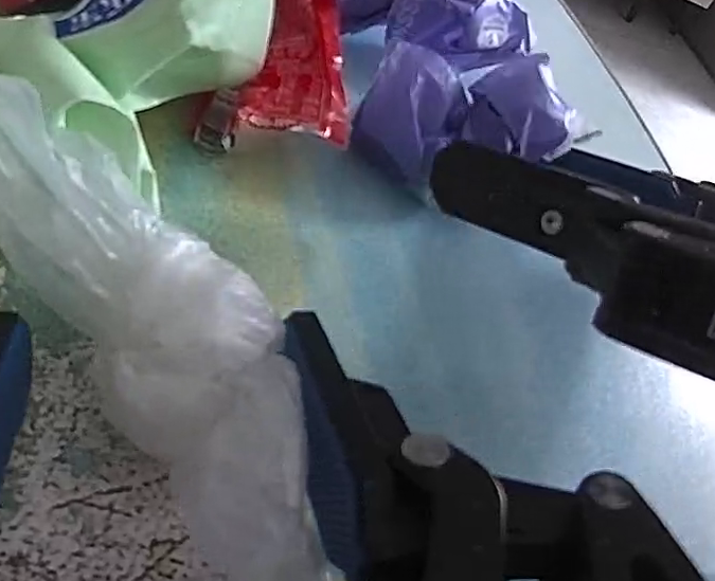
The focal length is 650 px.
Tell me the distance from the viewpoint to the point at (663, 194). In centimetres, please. 18.0
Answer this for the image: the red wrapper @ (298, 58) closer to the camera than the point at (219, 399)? no
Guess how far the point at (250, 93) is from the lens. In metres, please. 0.158
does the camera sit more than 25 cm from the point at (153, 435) no
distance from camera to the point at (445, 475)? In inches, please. 3.4
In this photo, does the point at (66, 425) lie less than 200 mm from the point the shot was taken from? yes
